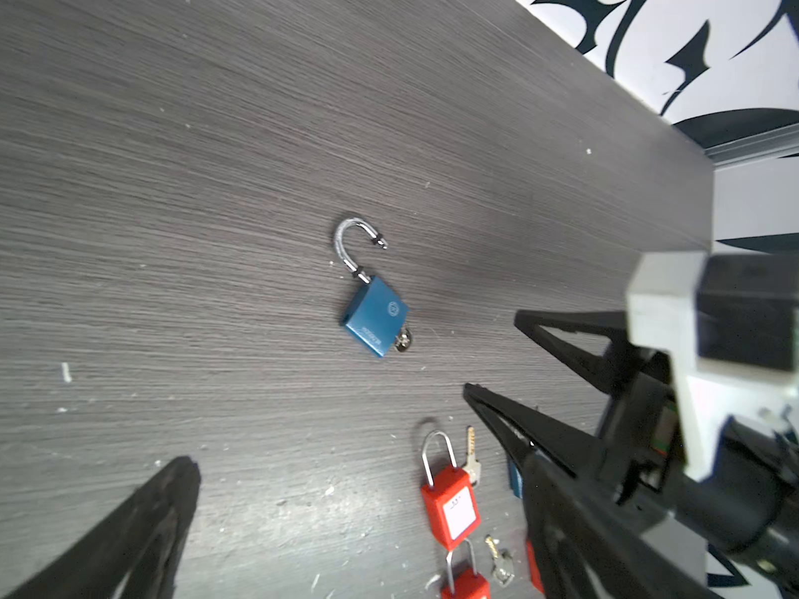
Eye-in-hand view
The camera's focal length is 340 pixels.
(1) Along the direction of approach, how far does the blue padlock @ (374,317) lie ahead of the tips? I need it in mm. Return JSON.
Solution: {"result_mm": 149}
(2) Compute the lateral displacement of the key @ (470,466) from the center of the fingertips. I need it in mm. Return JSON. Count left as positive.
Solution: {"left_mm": -108}
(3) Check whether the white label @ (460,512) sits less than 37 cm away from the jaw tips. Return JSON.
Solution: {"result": true}
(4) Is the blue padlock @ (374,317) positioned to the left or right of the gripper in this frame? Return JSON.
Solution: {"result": "right"}
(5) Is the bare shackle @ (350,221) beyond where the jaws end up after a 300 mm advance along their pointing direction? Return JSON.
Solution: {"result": false}
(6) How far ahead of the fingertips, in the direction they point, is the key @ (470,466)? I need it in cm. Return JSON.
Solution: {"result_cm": 14.2}
